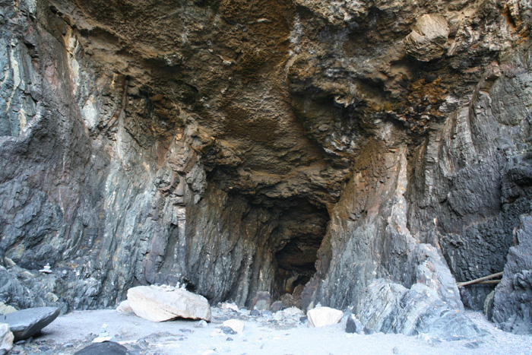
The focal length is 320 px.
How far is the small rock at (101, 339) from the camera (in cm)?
367.4
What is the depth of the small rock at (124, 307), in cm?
573.0
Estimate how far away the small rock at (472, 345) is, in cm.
312.1
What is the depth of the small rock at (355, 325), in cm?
431.2
